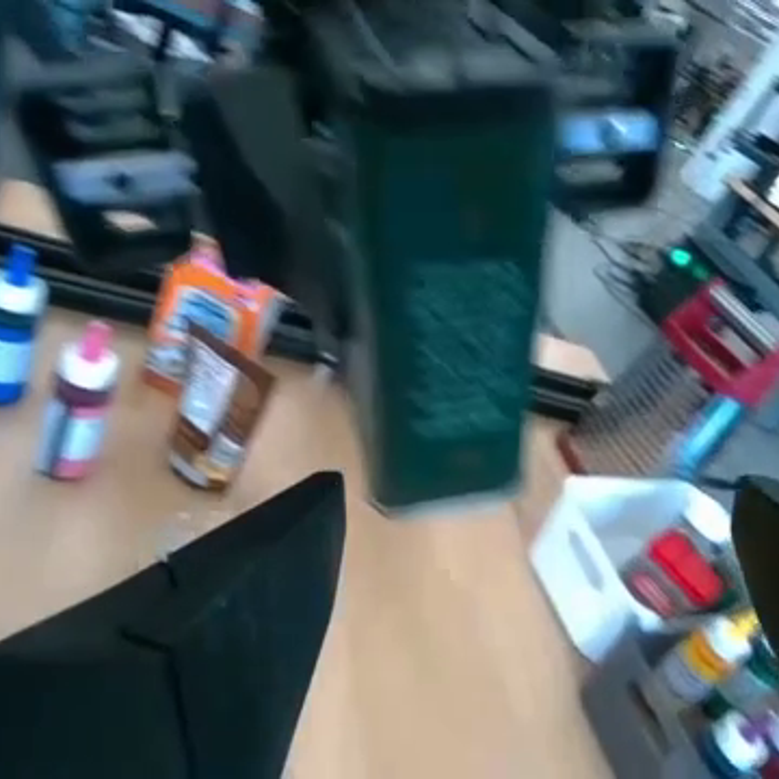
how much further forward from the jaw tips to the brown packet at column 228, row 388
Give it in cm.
Approximately 34.9 centimeters.
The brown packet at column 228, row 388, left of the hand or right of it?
Left, that's it.
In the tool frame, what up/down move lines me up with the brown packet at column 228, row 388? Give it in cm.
Go 11.3 centimeters down.
